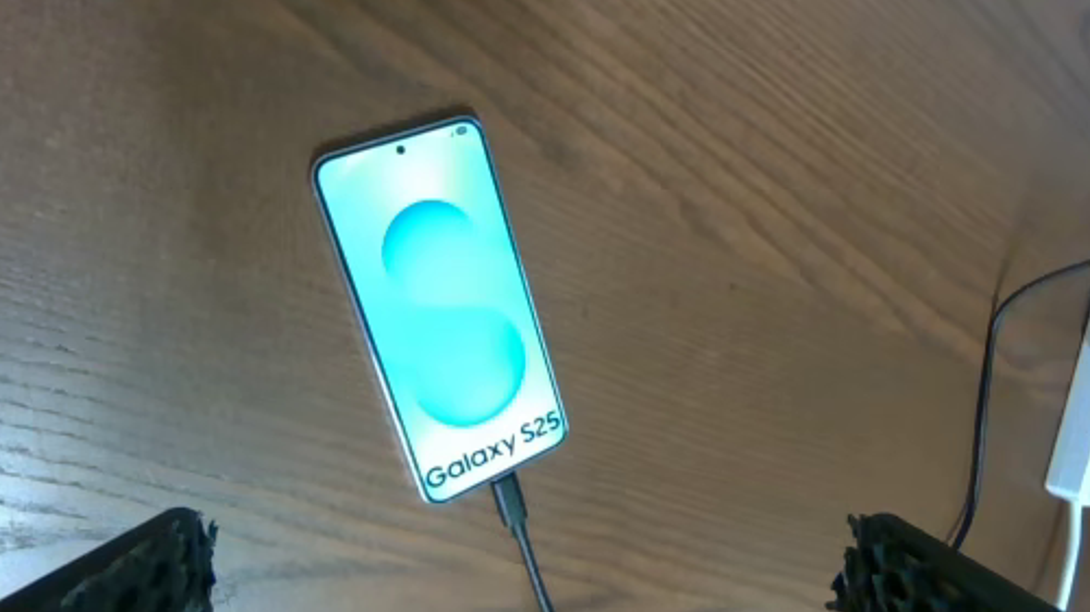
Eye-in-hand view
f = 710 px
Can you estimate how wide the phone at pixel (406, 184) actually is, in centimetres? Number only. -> 6.9
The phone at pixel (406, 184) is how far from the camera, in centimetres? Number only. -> 26.7
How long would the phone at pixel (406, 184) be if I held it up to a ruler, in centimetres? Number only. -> 14.4
